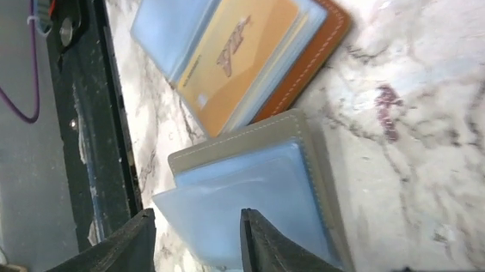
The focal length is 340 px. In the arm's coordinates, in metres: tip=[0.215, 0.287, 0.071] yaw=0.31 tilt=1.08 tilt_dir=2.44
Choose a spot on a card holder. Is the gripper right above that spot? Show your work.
Card holder: pixel (336, 25)
Where the gripper would land: (249, 208)
Offset right in the image ≈ 0.041 m
Offset up in the image ≈ 0.086 m
Image right, in the arm's axes = (cos(yaw), sin(yaw)) = (cos(0.31), sin(0.31)) = (0.952, 0.305)
Image up, in the arm's axes = (-sin(yaw), cos(yaw)) = (-0.305, 0.952)
Move = offset right × image right + offset up × image up = 0.041 × (0.952, 0.305) + 0.086 × (-0.305, 0.952) = (0.013, 0.094) m
Goal = tip + move = (0.215, 0.287) + (0.013, 0.094) = (0.228, 0.381) m
Distance to move = √(0.013² + 0.094²) = 0.095 m
Lined up (within 0.02 m)? 0.095 ≥ 0.02, so no
